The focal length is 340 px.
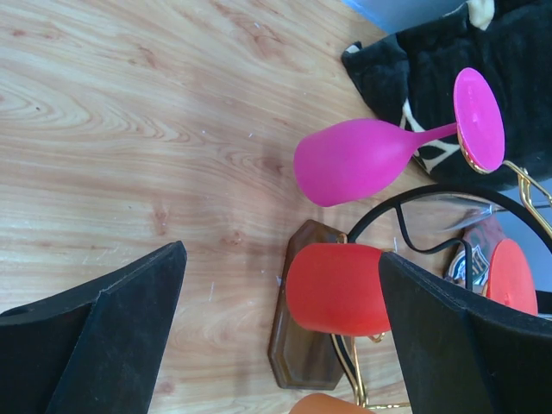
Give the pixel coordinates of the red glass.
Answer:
(336,289)

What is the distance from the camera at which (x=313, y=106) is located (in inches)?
20.00

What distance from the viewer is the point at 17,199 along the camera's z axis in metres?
0.285

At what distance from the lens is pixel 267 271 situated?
42.5 centimetres

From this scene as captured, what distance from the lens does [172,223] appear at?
0.362 m

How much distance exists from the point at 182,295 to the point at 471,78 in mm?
328

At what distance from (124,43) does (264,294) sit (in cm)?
32.3

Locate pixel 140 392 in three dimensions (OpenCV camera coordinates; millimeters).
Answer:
(-45, 58, 106)

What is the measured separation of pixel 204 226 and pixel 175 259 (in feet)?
0.820

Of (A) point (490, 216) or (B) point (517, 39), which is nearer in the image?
(B) point (517, 39)

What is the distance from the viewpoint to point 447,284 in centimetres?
10.0

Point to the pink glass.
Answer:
(354, 159)

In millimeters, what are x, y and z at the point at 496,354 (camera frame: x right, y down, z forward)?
(43, 29, 66)

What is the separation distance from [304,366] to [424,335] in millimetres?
363

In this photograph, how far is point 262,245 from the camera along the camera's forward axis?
0.425 m

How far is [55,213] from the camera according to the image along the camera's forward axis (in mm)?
300

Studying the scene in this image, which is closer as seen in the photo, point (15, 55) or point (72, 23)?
point (15, 55)

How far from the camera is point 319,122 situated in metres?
0.511

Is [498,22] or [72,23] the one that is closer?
[72,23]
